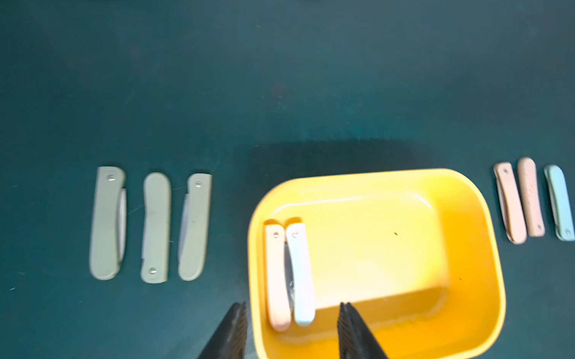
| lens-to-pixel (492, 178) distance | 332 millimetres. |
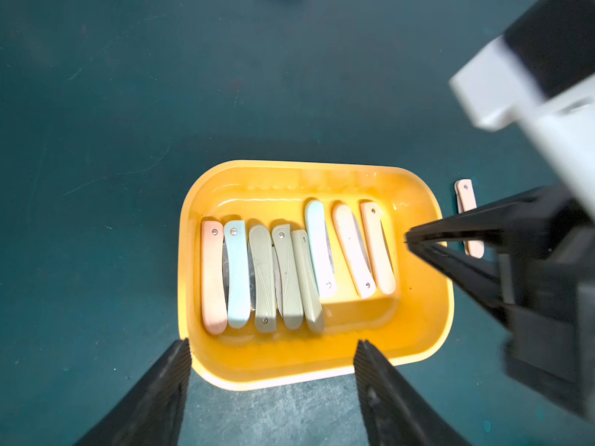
| lens-to-pixel (279, 362) distance | 206 millimetres. |
